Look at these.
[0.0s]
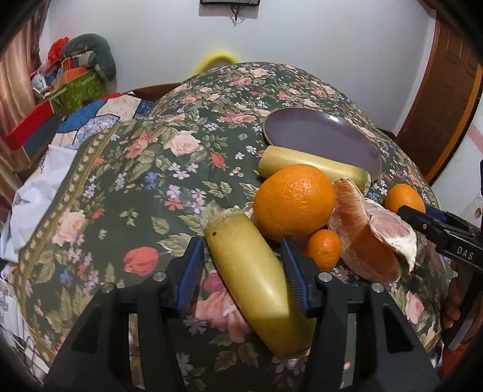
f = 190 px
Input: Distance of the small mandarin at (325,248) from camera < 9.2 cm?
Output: no
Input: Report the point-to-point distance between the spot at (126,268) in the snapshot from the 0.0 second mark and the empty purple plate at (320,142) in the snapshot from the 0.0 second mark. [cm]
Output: 29.6
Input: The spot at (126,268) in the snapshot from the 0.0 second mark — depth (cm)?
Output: 11.0
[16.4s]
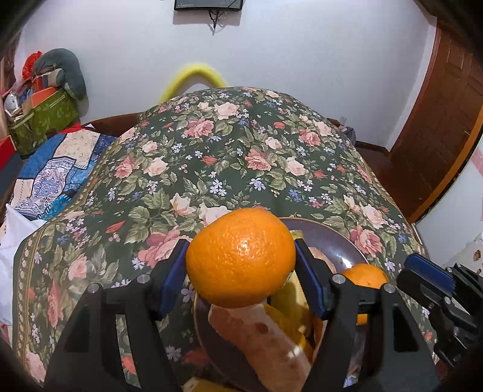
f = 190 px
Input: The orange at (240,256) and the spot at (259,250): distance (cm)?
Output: 0.9
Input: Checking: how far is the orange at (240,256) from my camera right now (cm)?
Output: 8.0
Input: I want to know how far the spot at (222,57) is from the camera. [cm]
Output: 95.5
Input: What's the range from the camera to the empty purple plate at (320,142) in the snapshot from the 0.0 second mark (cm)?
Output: 26.8
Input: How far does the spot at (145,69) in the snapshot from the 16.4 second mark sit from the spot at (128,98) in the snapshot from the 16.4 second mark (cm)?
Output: 25.3
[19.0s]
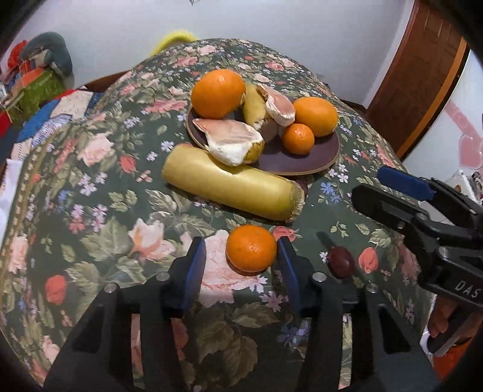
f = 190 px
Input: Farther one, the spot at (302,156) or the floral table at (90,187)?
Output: spot at (302,156)
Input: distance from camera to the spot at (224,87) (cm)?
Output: 17.3
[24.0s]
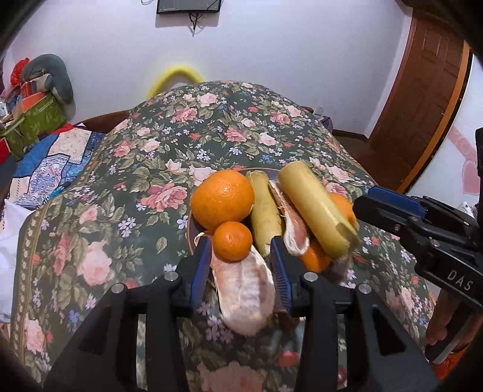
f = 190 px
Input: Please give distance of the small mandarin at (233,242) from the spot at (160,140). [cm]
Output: 30.2
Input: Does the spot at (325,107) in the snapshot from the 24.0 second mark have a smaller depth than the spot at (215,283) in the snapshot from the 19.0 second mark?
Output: no
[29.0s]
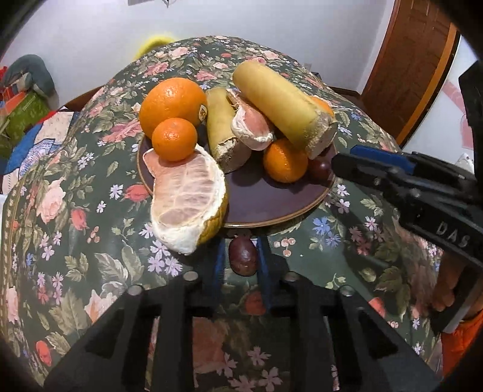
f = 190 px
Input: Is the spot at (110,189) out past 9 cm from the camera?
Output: yes
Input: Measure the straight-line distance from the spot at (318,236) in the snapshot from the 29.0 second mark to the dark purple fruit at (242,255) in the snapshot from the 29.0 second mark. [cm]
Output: 6.0
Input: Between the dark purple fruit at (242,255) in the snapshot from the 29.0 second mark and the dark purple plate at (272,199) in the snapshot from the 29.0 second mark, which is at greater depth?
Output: dark purple plate
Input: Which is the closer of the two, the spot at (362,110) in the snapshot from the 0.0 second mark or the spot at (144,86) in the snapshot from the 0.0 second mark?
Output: spot at (144,86) in the snapshot from the 0.0 second mark
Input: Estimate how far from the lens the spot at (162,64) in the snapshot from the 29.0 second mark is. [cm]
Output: 33.9
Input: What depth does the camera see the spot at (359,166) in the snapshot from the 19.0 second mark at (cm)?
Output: 21.1
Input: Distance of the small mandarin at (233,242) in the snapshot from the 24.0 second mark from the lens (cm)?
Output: 14.8
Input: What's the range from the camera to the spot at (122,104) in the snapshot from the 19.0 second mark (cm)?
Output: 20.1
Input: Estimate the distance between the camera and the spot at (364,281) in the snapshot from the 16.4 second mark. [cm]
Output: 12.7
